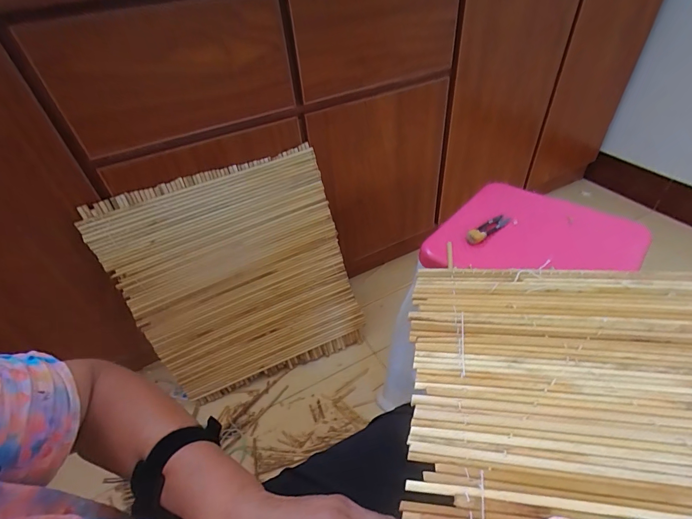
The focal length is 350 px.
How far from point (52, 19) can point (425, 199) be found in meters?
0.836

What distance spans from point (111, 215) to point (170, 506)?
0.512 meters

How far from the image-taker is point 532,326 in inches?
12.19

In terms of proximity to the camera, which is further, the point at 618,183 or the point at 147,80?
the point at 618,183

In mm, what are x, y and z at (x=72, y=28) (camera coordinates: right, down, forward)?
(-344, -290, 447)

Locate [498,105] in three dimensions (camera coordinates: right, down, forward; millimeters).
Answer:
(439, -441, 1017)

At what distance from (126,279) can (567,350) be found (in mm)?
706

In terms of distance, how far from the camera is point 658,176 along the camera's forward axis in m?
1.247

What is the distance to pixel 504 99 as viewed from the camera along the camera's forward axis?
1011 millimetres

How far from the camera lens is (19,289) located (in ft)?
2.054

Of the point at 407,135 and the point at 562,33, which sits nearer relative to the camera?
the point at 407,135

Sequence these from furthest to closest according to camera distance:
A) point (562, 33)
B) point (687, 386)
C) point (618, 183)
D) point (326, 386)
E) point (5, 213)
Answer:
point (618, 183) → point (562, 33) → point (326, 386) → point (5, 213) → point (687, 386)

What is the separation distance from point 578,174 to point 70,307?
1638mm

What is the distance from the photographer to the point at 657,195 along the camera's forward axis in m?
1.254

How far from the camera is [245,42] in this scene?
562 millimetres

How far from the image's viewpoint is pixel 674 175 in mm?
1225

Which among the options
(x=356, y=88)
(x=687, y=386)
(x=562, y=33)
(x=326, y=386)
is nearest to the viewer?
(x=687, y=386)

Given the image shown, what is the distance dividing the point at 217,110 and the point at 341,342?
1.972 ft

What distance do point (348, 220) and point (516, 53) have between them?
0.630 meters

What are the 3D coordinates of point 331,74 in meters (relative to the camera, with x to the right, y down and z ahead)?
(-0.028, -0.345, 0.664)

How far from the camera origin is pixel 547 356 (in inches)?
11.23

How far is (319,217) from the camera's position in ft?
2.618

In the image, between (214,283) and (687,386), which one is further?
(214,283)
